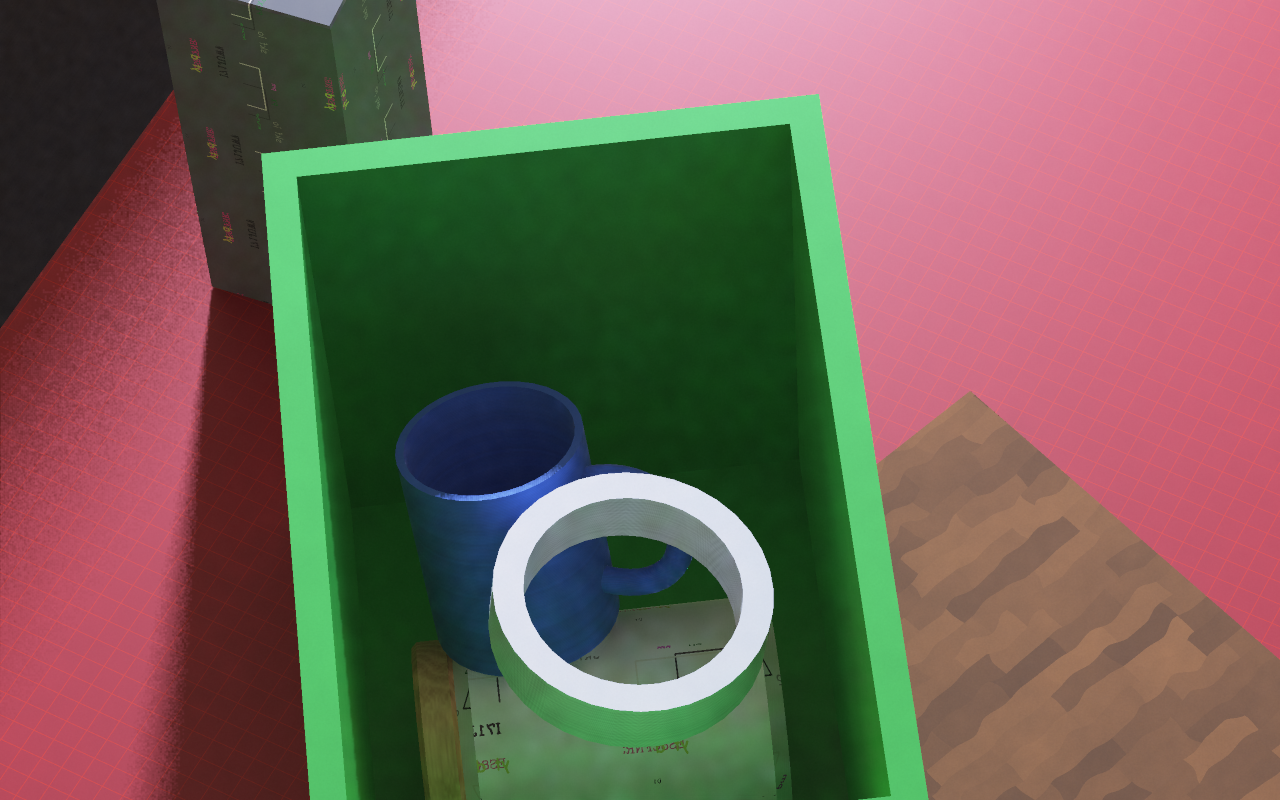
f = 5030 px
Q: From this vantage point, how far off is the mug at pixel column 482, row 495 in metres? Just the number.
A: 1.76
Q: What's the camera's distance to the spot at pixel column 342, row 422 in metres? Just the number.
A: 1.91
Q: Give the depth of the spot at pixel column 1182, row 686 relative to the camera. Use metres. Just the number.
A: 1.91
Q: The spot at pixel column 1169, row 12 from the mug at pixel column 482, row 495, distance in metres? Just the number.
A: 0.47
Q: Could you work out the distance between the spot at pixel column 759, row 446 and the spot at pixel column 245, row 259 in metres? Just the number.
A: 0.22
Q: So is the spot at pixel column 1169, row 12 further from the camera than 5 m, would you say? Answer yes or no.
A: No
